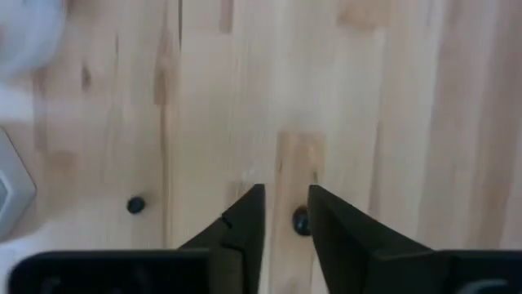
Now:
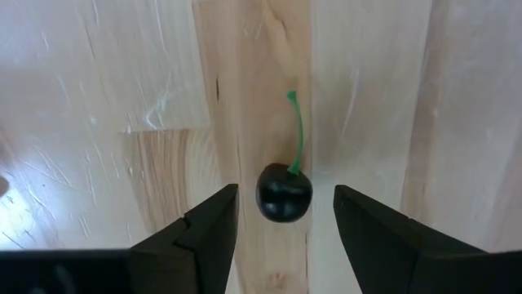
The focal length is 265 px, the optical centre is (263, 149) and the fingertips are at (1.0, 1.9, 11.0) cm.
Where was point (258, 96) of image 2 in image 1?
[298, 173]
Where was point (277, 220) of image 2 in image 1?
[302, 234]
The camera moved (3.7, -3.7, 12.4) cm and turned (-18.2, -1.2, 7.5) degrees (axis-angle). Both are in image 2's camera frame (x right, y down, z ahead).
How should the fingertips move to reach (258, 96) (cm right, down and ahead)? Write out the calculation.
Same point in image 1: (298, 173)
Lens distortion: small
With the camera's turn undone = (298, 173) rotated by (18.2, 1.2, -7.5) degrees = (302, 83)
Parallax in x = 302 − 258 = 44 px
Pixels from centre = 302 − 263 = 39 px
Depth = (focal length × move right − pixels from centre × move ahead) / parallax = (265 × 3.7 − 39 × 12.4) / 44 = (980.5 − 483.6) / 44 = 496.9 / 44 = 11.3 cm
Right of the camera = (x − centre x) × depth / focal length = (258 − 263) × 11.3 / 265 = -0.2 cm
Down from the camera = (y − centre y) × depth / focal length = (96 − 149) × 11.3 / 265 = -2.3 cm
From the fingertips = (right, down, depth) − fingertips = (-0.2, -2.3, 11.3) − (1.0, 1.9, 11.0) = (-1.2, -4.2, 0.3) cm
Between the fingers? no
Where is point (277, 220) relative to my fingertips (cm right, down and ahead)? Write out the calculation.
Same point in image 1: (302, 234)
Lens distortion: small
With the camera's turn undone = (302, 234) rotated by (18.2, 1.2, -7.5) degrees = (311, 142)
Parallax in y = 142 − 220 = -78 px
Pixels from centre = 142 − 149 = -7 px
Depth = (focal length × move down − pixels from centre × move ahead) / parallax = (265 × (-3.7) − (-7) × 12.4) / (-78) = (-980.5 − (-86.8)) / (-78) = -893.7 / (-78) = 11.5 cm
Right of the camera = (x − centre x) × depth / focal length = (277 − 263) × 11.5 / 265 = 0.6 cm
Down from the camera = (y − centre y) × depth / focal length = (220 − 149) × 11.5 / 265 = 3.1 cm
From the fingertips = (right, down, depth) − fingertips = (0.6, 3.1, 11.5) − (1.0, 1.9, 11.0) = (-0.4, 1.2, 0.5) cm
Between the fingers? maybe
